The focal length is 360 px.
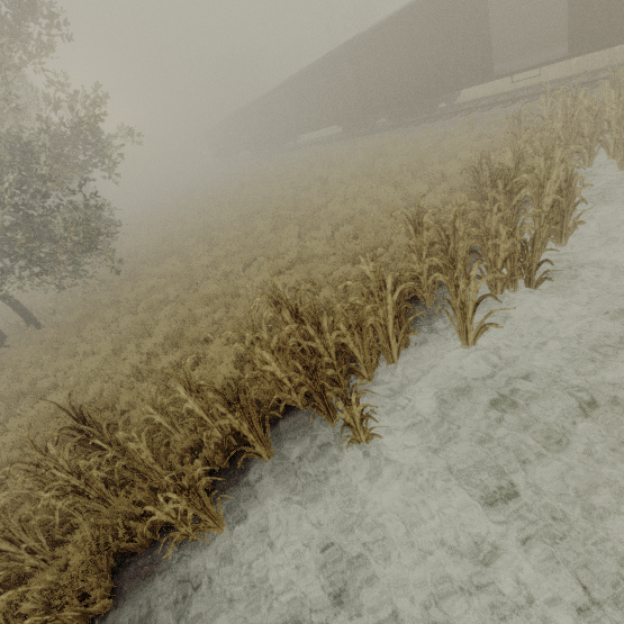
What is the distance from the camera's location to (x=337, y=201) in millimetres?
14274

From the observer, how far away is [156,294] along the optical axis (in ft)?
39.7

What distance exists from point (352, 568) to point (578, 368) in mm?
3912

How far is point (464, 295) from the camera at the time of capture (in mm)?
5129

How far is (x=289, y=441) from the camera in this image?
5.38 m

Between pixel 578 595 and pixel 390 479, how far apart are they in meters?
1.96

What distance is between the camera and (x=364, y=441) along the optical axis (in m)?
4.75

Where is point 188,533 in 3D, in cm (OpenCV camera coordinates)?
(-159, 285, 449)

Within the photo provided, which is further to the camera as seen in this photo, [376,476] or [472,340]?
[472,340]

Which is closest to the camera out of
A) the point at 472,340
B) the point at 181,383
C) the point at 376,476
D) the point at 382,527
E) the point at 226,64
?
the point at 382,527

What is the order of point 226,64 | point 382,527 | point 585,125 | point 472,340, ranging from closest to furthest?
1. point 382,527
2. point 472,340
3. point 585,125
4. point 226,64

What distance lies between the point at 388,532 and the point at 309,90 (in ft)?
91.0

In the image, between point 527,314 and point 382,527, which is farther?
point 527,314

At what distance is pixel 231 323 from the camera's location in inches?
313

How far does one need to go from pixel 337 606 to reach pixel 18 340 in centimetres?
1693

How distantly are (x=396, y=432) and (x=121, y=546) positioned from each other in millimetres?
3890

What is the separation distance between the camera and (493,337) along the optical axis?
229 inches

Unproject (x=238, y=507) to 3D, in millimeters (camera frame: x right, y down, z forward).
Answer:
(-991, 2658, 4752)

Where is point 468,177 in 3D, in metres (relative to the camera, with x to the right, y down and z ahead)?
(3.79, -3.25, 8.91)

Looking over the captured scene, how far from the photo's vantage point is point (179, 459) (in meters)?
5.47

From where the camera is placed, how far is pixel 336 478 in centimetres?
466

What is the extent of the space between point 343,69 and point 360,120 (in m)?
3.01

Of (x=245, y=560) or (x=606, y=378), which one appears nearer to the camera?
(x=245, y=560)
